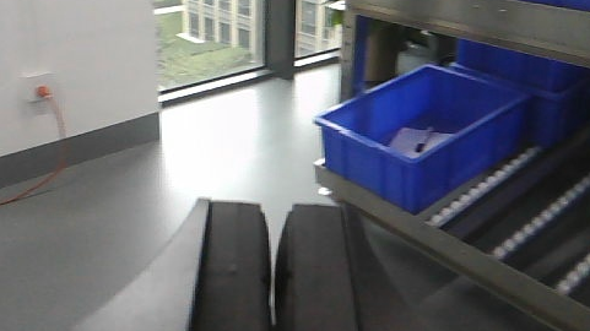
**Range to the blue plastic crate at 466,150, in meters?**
1.559 meters

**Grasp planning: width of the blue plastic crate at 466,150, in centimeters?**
54.7 centimeters

